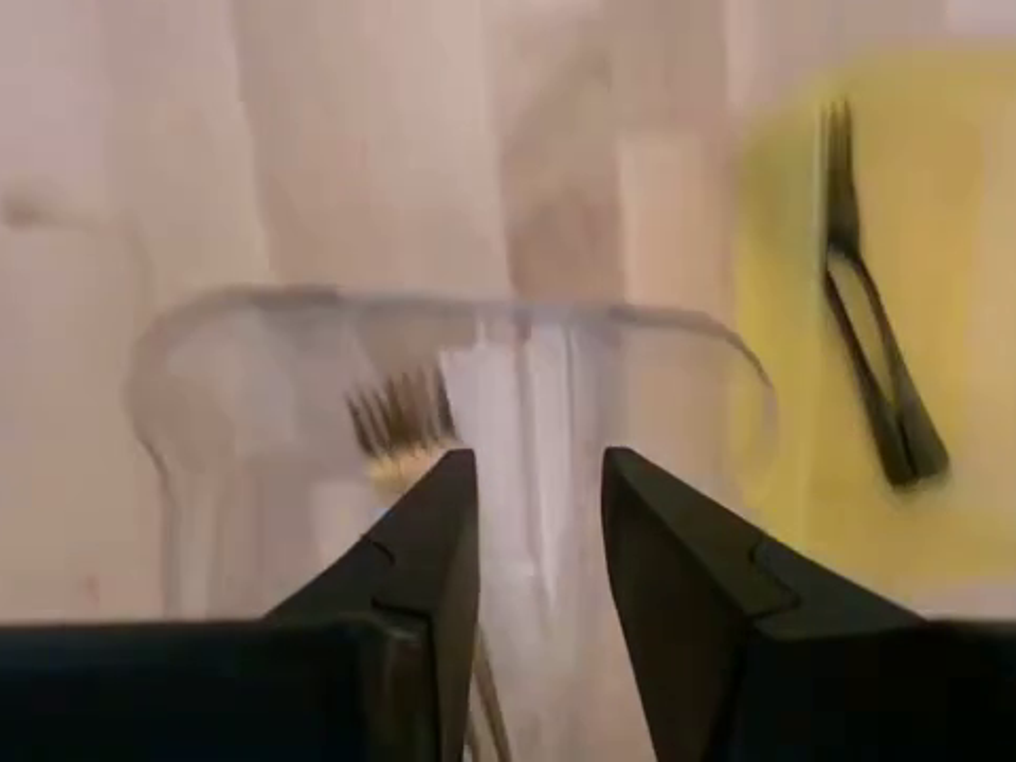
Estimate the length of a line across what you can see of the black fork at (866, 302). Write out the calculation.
Physical span: about 15.2 cm
Endpoints: (826, 160), (918, 481)
Span in pixels = sqrt((918 - 826)^2 + (481 - 160)^2) = 334 px
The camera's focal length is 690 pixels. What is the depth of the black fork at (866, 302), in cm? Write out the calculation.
Depth = focal length * physical span / span in pixels = 690 * 15.2 / 334 = 31.4 cm
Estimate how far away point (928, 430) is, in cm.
30.9
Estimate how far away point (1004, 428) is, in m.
0.312
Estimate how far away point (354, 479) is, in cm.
28.8
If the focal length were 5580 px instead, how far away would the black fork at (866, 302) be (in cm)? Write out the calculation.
Depth = focal length * physical span / span in pixels = 5580 * 15.2 / 334 = 253.9 cm
